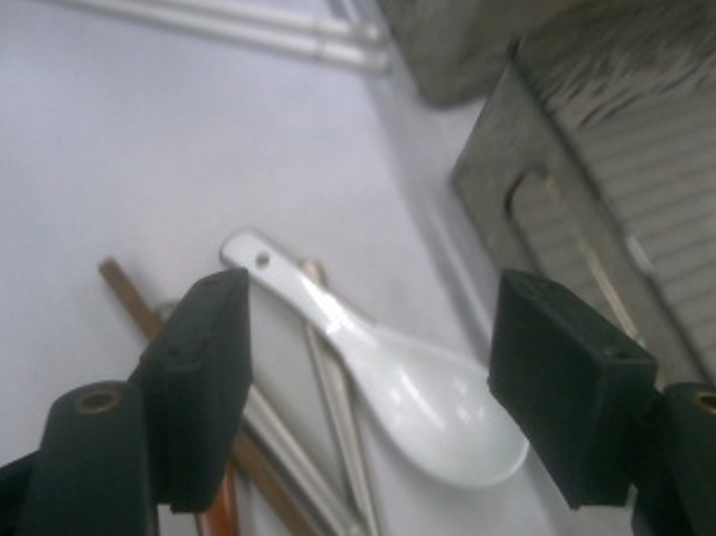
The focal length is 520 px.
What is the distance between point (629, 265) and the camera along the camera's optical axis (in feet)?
0.465

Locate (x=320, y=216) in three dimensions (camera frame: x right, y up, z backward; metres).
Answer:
(-0.016, 0.022, -0.220)

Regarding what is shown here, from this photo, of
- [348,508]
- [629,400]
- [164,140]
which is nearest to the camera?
[629,400]

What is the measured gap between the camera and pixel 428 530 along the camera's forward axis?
0.182m

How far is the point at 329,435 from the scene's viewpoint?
189 mm

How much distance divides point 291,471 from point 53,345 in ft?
0.336

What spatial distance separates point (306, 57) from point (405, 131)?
0.201ft

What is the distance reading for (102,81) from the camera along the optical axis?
23.0 centimetres

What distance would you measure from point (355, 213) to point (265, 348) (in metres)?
0.069

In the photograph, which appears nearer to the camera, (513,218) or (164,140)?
(513,218)

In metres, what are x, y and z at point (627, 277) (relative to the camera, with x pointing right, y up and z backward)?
(0.073, -0.003, -0.145)

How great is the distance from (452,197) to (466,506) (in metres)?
0.125

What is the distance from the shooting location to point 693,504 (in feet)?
0.182

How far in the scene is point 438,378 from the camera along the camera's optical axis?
0.622 feet

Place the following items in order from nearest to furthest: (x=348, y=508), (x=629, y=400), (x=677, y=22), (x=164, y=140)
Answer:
(x=629, y=400), (x=348, y=508), (x=677, y=22), (x=164, y=140)

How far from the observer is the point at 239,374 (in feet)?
0.286

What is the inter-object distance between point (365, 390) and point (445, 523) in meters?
0.055

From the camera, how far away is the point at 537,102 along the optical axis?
0.157 metres

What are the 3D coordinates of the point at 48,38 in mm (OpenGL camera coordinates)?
(-147, 109, -235)

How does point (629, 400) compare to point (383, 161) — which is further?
point (383, 161)

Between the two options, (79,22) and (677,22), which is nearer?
(677,22)

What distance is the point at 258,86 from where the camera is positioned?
239 millimetres

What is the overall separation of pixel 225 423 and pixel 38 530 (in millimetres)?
33
